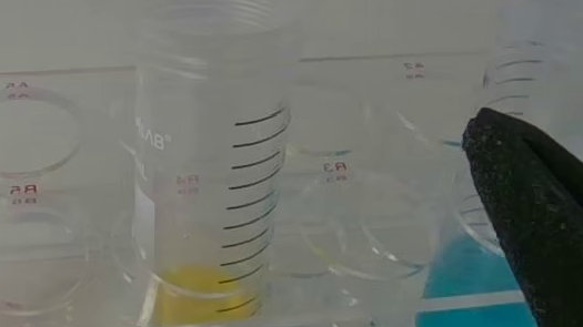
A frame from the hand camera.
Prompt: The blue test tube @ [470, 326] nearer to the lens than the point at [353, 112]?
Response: Yes.

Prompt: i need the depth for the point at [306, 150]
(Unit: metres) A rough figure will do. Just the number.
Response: 0.29

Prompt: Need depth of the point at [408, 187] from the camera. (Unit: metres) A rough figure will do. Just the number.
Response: 0.28

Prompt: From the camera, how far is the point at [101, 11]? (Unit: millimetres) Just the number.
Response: 321

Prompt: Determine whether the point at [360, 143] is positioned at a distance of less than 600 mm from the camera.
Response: Yes.

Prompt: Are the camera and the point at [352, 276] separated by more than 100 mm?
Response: Yes.

